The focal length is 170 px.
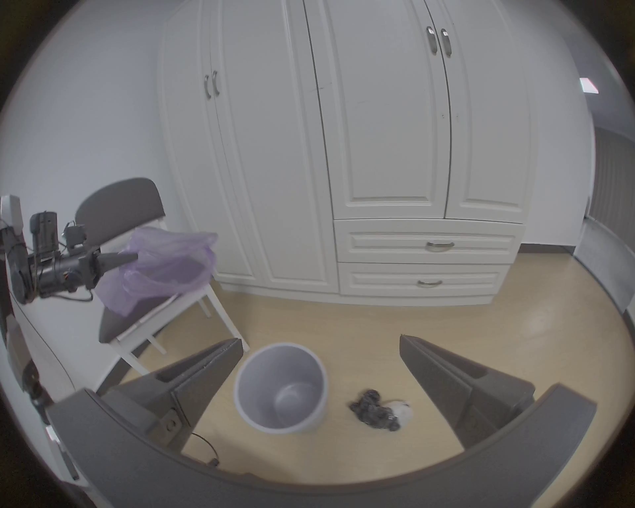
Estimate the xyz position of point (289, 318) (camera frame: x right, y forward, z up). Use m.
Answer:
(-0.140, 0.814, -0.315)

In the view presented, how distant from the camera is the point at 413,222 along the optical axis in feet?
1.78

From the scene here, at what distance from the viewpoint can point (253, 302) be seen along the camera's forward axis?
0.94 meters

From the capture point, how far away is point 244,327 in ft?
2.56

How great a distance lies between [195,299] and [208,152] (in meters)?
0.58

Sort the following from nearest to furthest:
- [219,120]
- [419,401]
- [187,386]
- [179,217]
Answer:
[187,386] < [419,401] < [219,120] < [179,217]

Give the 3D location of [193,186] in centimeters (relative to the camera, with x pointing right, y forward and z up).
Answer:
(-59.3, 67.7, 32.7)

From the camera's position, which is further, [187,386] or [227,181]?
[227,181]

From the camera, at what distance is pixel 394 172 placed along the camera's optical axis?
1.590ft

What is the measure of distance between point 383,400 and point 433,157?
0.79m

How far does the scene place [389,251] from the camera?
2.049ft

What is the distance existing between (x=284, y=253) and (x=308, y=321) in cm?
34.2

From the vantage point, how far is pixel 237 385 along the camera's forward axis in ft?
1.08

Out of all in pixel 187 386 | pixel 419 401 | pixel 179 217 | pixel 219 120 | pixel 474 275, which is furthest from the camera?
pixel 179 217

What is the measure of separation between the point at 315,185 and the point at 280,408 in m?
0.77

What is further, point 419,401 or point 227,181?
point 227,181

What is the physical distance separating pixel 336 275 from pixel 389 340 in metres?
0.35

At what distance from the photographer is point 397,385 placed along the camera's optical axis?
46.6 centimetres

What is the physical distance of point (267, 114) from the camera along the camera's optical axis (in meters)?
0.47

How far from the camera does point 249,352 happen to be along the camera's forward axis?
657mm

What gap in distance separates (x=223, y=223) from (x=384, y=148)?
2.424ft

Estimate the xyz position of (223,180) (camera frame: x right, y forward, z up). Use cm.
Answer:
(-39.3, 63.0, 31.1)

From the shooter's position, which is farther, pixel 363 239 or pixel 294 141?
pixel 363 239
